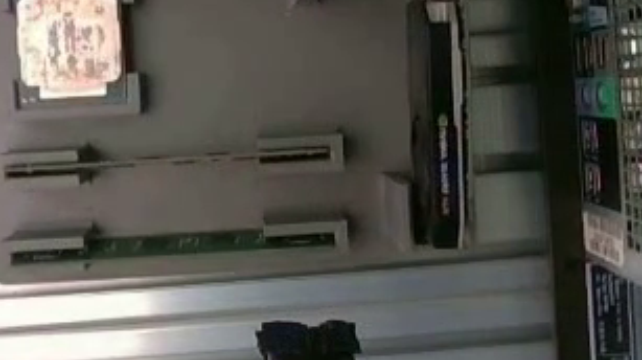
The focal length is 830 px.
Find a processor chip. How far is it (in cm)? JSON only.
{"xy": [70, 36], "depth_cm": 34.9}
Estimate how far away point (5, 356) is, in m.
0.38
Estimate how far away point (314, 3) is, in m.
0.36
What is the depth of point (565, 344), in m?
0.36
